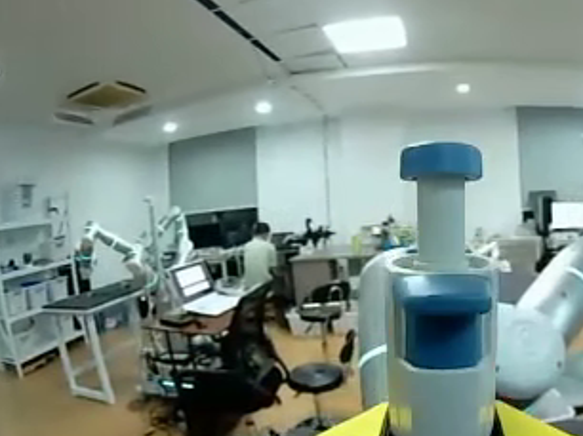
* **nearer to lens (pixel [294, 250] / the pipette @ [442, 311]):** pipette @ [442, 311]
* **pixel [357, 221] camera range (m):** 5.32
* **pixel [359, 50] depth (m):** 3.29
* **pixel [231, 339] camera distance (m):** 1.63
* **pixel [330, 238] camera distance (m):** 5.28
* **pixel [239, 389] observed depth (m):** 1.64
